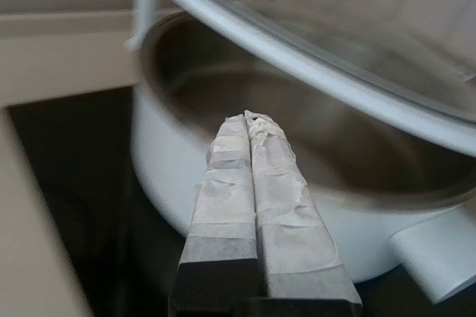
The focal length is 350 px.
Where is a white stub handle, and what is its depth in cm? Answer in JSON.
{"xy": [450, 253], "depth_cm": 20.5}
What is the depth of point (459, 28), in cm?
41.0
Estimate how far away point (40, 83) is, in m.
0.42
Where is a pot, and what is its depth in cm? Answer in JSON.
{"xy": [164, 163], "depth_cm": 26.7}
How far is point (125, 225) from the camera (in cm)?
28.6
